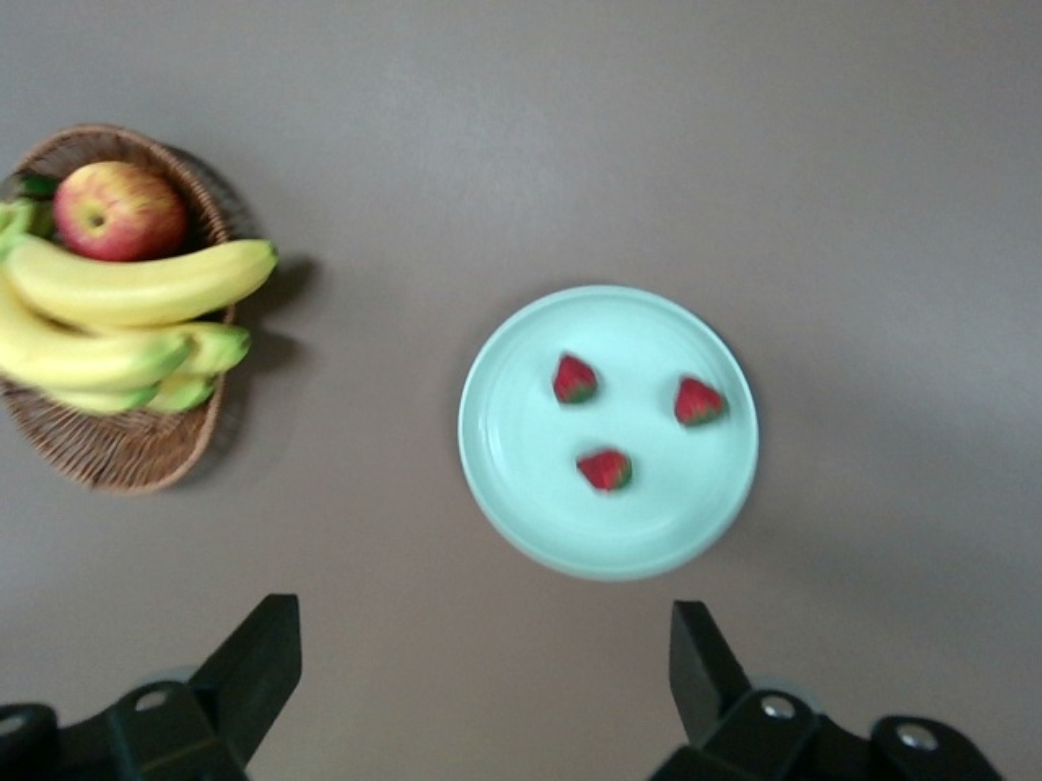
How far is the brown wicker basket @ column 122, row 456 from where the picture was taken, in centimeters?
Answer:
51.7 centimeters.
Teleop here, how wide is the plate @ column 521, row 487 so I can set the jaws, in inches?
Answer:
7.8 inches.
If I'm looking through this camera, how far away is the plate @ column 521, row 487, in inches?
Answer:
18.0 inches.
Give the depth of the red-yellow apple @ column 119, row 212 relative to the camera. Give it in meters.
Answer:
0.411 meters.
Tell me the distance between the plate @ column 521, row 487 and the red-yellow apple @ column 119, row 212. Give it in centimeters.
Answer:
32.7 centimeters.
